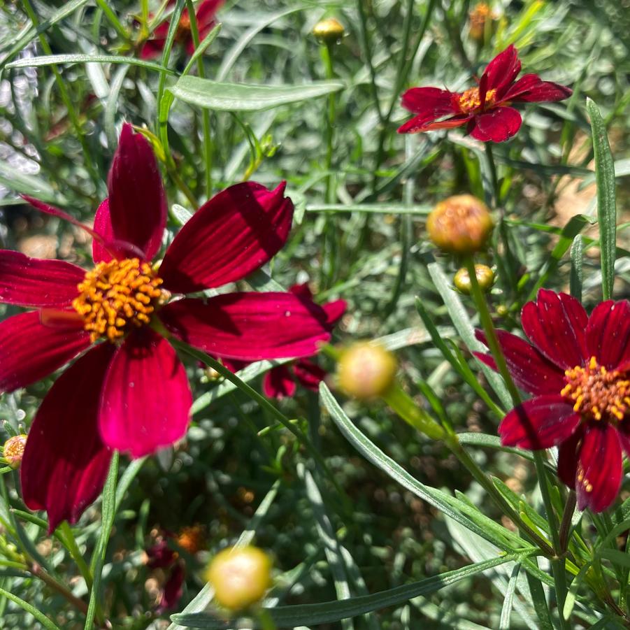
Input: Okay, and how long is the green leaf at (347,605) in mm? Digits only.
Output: 43
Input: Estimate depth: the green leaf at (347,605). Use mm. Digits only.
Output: 131
